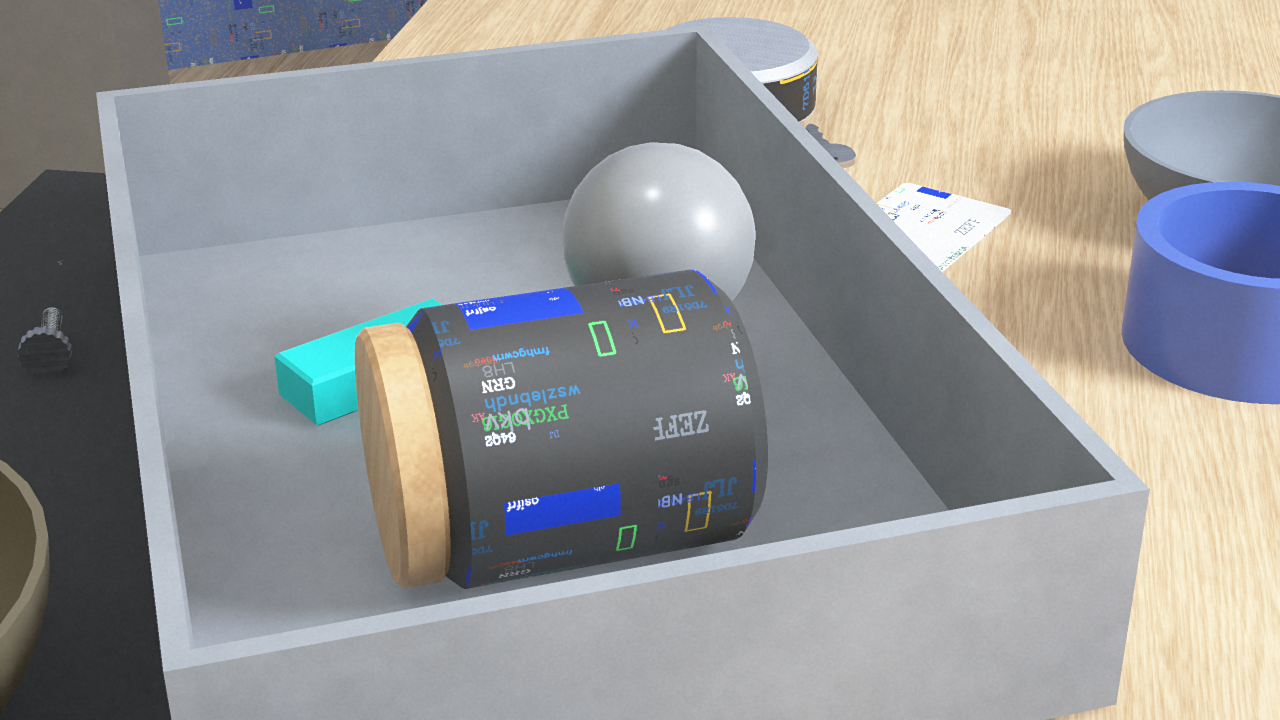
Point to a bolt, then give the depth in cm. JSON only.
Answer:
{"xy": [45, 346], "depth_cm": 69.8}

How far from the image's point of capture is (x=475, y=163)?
809mm

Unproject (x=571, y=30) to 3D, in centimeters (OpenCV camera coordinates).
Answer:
(-3.8, -18.3, 103.4)

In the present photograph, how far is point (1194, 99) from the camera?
2.757ft

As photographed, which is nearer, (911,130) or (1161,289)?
(1161,289)

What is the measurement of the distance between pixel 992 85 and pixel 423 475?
0.52 meters

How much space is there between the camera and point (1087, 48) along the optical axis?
1.00 metres

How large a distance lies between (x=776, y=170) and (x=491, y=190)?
14.5 cm

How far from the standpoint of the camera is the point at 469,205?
81.8cm

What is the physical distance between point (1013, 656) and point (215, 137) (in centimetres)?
41.5

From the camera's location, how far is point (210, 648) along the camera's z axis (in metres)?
0.45

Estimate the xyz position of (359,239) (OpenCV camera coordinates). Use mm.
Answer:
(-120, -52, 797)

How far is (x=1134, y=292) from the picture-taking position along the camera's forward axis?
0.71 meters

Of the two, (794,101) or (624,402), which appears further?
(794,101)

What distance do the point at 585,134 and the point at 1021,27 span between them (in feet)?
1.09

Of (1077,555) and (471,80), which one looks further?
(471,80)

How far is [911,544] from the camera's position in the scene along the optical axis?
485 mm

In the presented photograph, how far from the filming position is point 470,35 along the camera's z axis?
3.375ft
